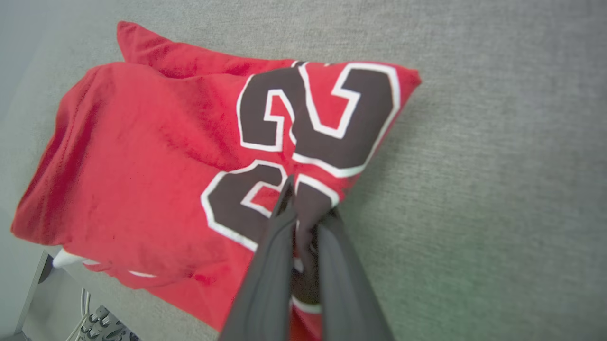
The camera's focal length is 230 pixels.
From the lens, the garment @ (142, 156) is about 12.6 cm away.
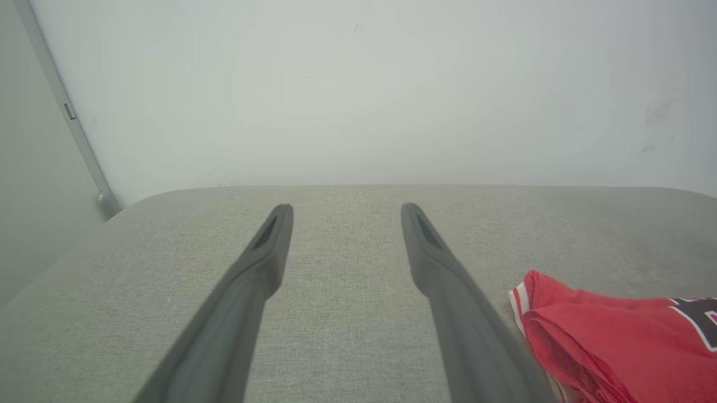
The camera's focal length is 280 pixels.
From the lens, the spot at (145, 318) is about 24.4 cm away.
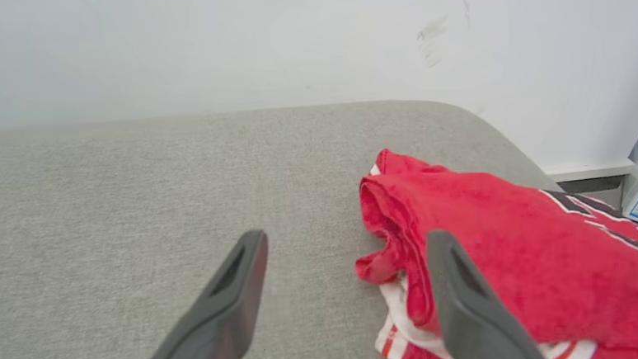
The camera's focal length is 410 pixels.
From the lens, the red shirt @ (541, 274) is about 20.5 cm away.
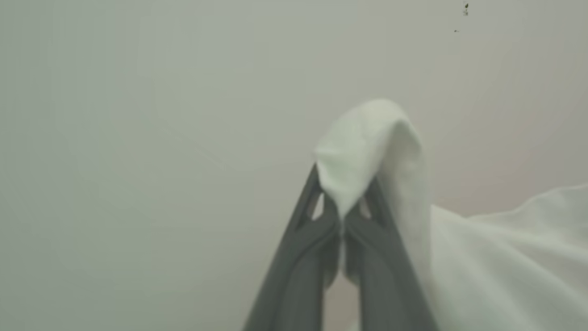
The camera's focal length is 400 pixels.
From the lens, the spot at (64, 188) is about 34.5 cm away.
